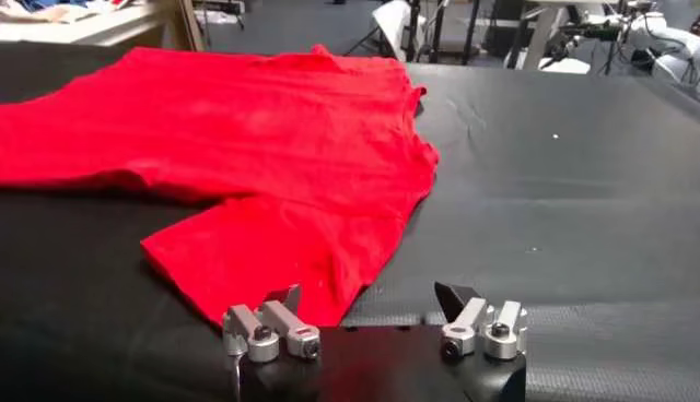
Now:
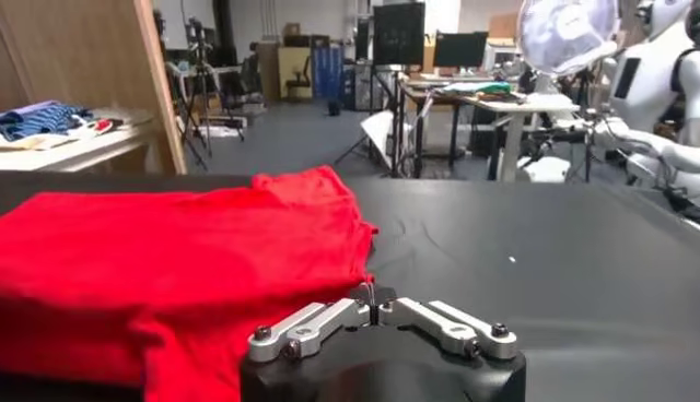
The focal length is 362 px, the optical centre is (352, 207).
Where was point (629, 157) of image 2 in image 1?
[657, 59]
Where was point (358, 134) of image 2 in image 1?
[367, 27]
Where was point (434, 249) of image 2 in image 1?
[483, 126]
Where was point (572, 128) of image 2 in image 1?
[606, 23]
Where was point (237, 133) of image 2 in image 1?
[236, 20]
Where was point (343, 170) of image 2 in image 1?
hidden
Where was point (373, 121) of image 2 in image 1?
[385, 11]
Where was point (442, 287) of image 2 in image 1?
[493, 155]
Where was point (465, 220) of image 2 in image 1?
[508, 103]
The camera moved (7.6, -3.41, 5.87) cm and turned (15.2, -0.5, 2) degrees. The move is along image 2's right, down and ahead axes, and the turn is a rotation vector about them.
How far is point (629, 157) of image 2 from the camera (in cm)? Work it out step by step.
Match in image 1: (657, 59)
Lens distortion: small
With the camera's turn undone = (657, 59) rotated by (-15.2, 0.5, -2) degrees = (637, 152)
Shift in x = 637 - 629 = 8 px, too small to triangulate
Depth ≈ 150.0 cm
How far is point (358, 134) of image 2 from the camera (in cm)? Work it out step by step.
Match in image 1: (367, 27)
Lens distortion: small
With the camera's turn undone = (367, 27) rotated by (-15.2, 0.5, -2) degrees = (365, 135)
Shift in x = 365 - 358 = 7 px, too small to triangulate
Depth ≈ 442.4 cm
